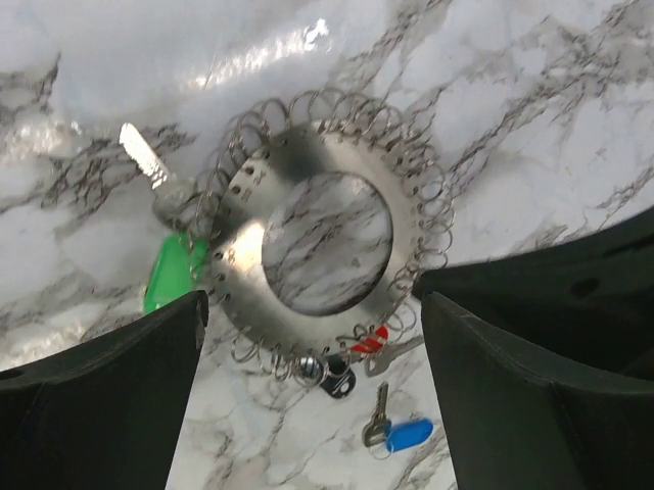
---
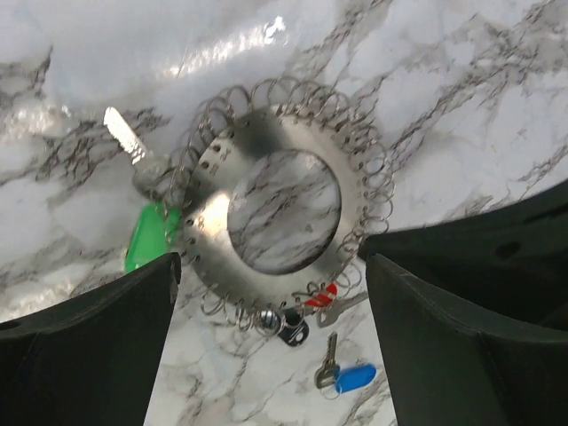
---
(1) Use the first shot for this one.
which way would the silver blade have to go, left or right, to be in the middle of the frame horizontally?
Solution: right
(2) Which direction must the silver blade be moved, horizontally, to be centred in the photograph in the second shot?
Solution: right
